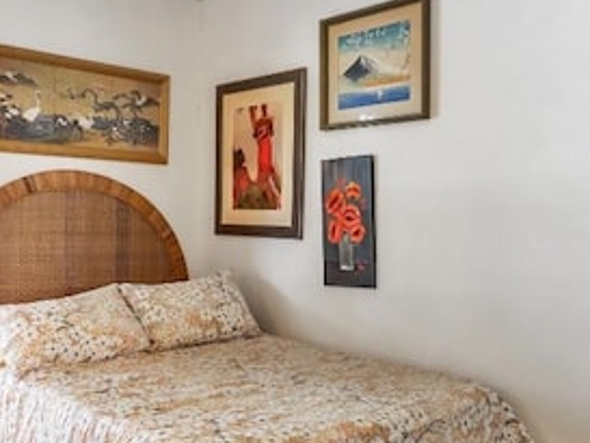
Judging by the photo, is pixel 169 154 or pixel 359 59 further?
pixel 169 154

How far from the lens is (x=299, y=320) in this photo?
3.48 metres

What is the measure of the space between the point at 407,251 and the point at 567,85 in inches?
37.7

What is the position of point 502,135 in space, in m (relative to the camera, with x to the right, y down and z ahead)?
(0.84, -0.35, 2.69)

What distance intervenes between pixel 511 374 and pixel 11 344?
6.62 feet

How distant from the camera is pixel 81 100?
11.5 ft

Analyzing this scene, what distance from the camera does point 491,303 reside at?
8.87 ft

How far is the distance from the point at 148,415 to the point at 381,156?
5.35ft

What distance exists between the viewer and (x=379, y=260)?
3089 mm

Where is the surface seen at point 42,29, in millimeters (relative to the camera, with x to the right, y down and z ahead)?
(-1308, -994, 3367)

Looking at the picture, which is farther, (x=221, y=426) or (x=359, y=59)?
(x=359, y=59)

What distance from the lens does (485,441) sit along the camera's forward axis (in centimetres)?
239

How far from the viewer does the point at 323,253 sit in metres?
3.34

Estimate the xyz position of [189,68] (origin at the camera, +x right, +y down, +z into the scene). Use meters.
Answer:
(-0.65, -0.94, 4.04)

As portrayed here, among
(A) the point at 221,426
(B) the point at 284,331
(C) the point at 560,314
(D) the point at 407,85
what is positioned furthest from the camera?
(B) the point at 284,331

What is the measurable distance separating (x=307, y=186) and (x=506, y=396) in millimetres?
1400

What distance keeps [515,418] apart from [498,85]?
4.32 ft

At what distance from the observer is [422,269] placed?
2.93 metres

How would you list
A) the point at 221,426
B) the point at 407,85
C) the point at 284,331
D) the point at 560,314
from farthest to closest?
the point at 284,331
the point at 407,85
the point at 560,314
the point at 221,426

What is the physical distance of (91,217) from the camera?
3.53m

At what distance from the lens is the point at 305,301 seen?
3.44m

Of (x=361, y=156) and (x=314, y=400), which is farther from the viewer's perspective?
(x=361, y=156)

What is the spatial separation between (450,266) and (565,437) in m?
0.79
